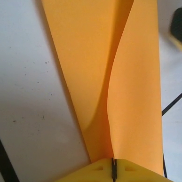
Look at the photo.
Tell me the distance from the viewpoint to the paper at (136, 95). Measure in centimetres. Roughly 11.1 cm
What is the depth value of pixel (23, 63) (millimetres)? Roughly 70 mm
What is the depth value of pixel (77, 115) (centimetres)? Roughly 8.5 cm
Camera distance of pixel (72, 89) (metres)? Roughly 0.083 m
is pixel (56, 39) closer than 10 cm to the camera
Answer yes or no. Yes
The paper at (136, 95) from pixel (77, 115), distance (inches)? Roughly 1.7 in
